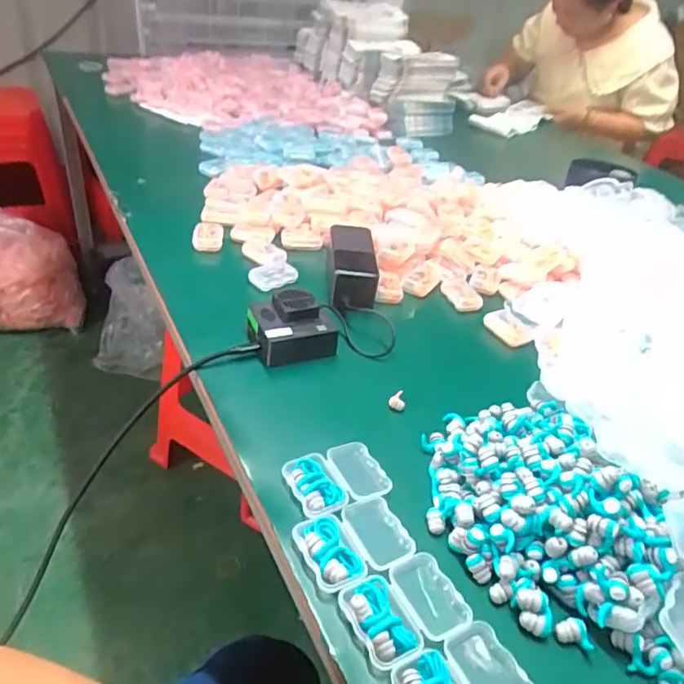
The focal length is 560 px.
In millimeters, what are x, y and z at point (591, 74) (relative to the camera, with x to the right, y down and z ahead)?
(620, -665, 1399)

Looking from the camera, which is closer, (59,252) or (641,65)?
(641,65)

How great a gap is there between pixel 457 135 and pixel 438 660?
1.18 metres

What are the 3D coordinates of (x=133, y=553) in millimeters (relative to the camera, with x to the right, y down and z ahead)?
(-435, 442, 1173)

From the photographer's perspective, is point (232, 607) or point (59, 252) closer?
point (232, 607)

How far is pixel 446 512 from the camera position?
422 millimetres

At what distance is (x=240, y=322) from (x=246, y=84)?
33.15 inches

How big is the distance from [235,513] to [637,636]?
1.01 m

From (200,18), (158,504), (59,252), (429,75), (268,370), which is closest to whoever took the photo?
(268,370)

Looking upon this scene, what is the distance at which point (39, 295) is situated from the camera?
5.740 feet

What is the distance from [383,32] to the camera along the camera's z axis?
1.19 m

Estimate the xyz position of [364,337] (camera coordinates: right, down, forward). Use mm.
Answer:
(25, -5, 617)

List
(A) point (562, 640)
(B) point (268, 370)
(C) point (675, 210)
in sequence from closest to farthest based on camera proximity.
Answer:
(A) point (562, 640) < (B) point (268, 370) < (C) point (675, 210)

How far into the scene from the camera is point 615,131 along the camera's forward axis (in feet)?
4.82

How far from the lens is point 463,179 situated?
988 mm

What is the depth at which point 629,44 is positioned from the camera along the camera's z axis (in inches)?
52.51

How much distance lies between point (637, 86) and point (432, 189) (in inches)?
34.61

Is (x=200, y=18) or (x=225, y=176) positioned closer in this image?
(x=225, y=176)

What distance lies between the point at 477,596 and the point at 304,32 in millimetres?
1404

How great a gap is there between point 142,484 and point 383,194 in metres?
0.90

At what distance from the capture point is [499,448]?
1.448 ft

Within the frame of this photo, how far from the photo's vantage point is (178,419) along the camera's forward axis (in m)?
1.29

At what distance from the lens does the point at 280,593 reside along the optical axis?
1.10m
